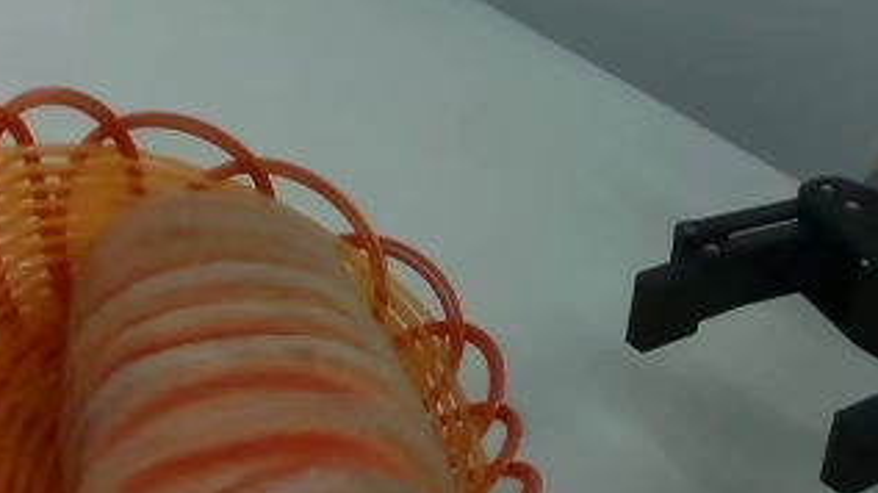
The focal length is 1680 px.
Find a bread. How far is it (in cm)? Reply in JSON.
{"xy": [258, 472], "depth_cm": 27.9}
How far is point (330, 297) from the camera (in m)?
0.332
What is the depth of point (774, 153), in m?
0.866
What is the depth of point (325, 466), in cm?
28.2
